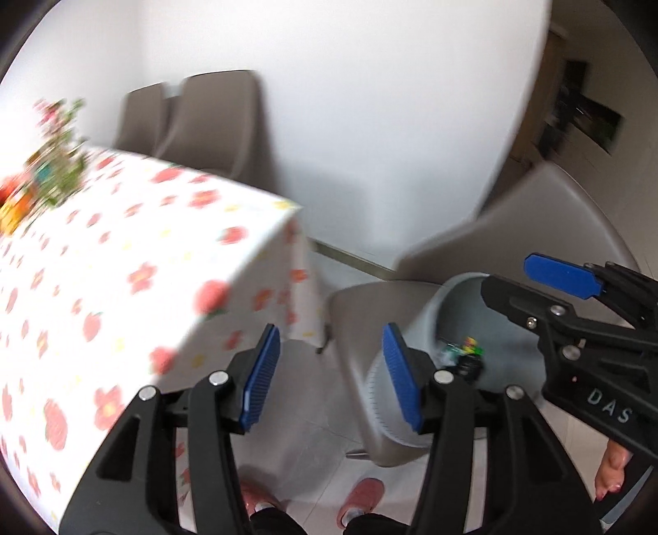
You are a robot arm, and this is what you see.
[INFO] the point at (348, 282) depth from viewpoint: 1.218 m.
[INFO] camera-to-point at (446, 466) distance: 0.042 m.
[INFO] which nearer the point at (378, 165) or the point at (167, 377): The point at (167, 377).
[INFO] depth to the point at (263, 350): 0.097 m.
